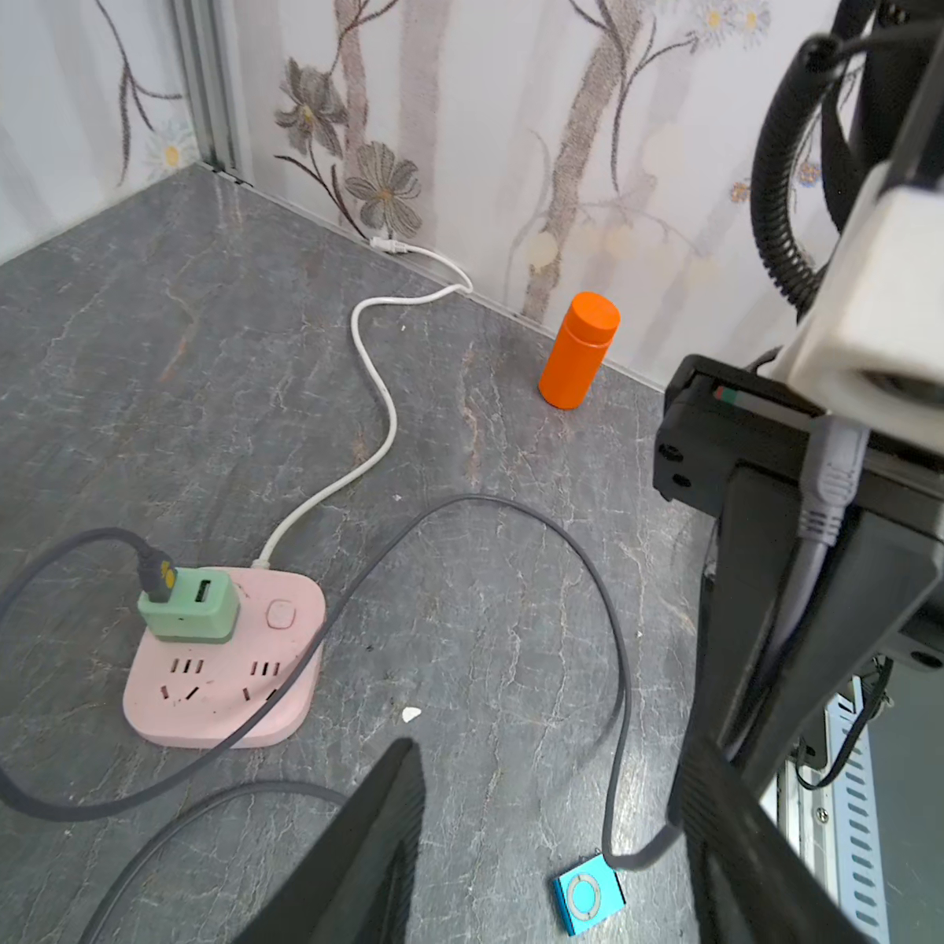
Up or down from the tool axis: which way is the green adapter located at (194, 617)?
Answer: down
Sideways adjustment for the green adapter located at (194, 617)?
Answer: left: 19.5 centimetres
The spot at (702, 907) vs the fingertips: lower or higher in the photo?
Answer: lower
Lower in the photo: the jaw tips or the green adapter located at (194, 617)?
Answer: the jaw tips
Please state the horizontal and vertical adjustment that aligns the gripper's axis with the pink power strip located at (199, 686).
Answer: left: 20.2 centimetres, down: 15.8 centimetres
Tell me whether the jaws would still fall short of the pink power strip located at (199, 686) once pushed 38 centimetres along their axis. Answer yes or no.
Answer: no
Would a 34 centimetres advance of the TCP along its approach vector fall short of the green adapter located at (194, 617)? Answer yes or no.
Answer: no
